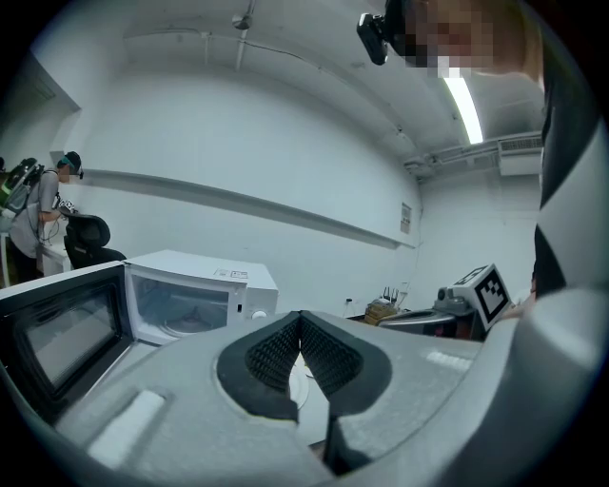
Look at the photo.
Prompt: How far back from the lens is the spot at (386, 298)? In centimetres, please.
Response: Maybe 228.3 cm.

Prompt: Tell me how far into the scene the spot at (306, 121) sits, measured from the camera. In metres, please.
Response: Around 1.416 m.

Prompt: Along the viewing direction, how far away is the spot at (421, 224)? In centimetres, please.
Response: Approximately 257.8 cm.

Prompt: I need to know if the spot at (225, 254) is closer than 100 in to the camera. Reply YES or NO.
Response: YES.

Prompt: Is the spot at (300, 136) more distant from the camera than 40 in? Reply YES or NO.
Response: YES.

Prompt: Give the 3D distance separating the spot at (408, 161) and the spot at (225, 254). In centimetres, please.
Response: About 329.6 cm.

